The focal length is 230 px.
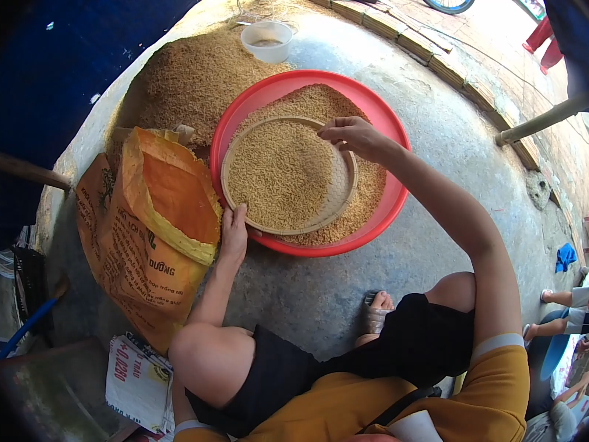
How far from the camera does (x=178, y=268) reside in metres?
0.413

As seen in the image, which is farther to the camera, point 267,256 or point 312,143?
point 267,256

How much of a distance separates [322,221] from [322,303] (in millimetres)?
265

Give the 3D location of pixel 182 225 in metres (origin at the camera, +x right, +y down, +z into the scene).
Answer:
(-0.294, 0.011, 0.539)

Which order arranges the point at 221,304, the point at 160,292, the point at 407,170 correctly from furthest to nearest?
the point at 160,292
the point at 221,304
the point at 407,170

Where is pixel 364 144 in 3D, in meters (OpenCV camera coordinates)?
(0.105, -0.116, 0.318)

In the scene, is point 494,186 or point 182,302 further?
point 494,186

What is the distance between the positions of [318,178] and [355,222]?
0.150 metres

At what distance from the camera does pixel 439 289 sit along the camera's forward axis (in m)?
0.255

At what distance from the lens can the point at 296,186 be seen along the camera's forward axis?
0.431m

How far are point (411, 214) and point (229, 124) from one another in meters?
0.548

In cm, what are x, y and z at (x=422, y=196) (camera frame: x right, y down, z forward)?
(18.5, -3.6, 28.8)

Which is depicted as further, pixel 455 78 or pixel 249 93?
pixel 455 78

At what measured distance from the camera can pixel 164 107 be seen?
0.505 m

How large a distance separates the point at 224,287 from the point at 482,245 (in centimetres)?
40.5

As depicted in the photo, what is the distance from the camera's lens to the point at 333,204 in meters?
0.432

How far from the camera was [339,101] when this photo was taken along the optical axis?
54.3 cm

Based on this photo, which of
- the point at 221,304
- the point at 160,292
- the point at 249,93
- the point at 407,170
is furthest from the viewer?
the point at 249,93

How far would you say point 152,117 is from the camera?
1.682 feet

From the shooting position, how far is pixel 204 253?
379 millimetres

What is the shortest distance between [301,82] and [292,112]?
10.4 cm

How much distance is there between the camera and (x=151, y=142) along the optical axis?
1.461 feet

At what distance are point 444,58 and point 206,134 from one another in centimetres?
96.5
